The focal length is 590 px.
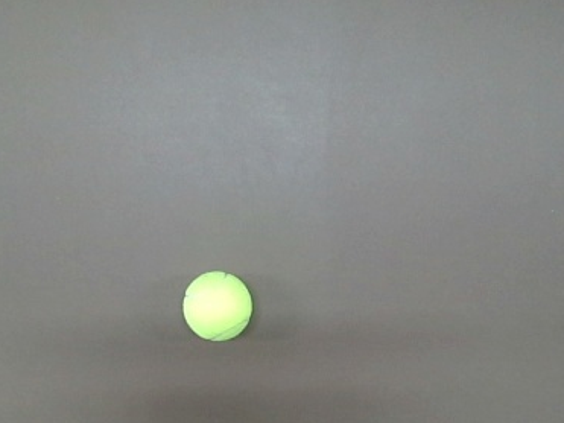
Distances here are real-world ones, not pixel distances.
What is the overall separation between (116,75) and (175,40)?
0.065 m

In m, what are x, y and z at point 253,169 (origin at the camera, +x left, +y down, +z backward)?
(0.029, -0.039, -0.575)

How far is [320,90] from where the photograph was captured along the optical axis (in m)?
0.575

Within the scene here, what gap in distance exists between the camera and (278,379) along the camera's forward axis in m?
0.581

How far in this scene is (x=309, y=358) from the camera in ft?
1.909

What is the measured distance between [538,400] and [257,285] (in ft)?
1.001

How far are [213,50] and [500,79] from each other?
27.2cm

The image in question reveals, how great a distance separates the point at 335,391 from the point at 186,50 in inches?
14.28

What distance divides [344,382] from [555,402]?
0.698ft

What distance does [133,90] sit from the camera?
567 millimetres

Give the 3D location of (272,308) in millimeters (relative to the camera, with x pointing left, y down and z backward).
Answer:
(10, 96, -579)

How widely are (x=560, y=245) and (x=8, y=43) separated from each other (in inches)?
22.29

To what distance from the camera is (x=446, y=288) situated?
58.5cm

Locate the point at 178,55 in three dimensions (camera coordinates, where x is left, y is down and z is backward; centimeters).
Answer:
(9.9, -14.7, -56.8)

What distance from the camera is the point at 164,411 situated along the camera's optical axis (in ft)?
1.891

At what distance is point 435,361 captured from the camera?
58.7cm

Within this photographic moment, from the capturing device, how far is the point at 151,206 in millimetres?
571

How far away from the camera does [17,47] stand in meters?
0.561
